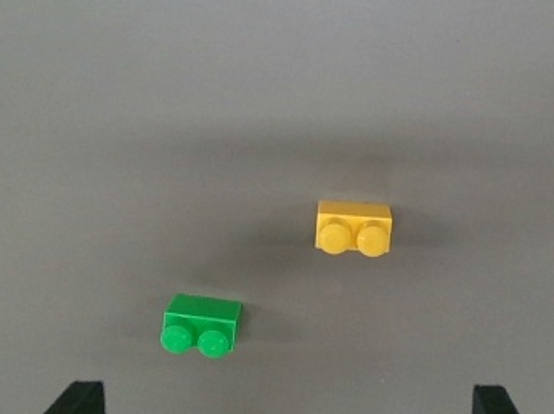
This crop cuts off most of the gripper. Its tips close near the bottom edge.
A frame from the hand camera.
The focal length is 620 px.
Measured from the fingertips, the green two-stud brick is 39.3 centimetres away.
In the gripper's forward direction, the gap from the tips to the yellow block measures 34.9 centimetres.
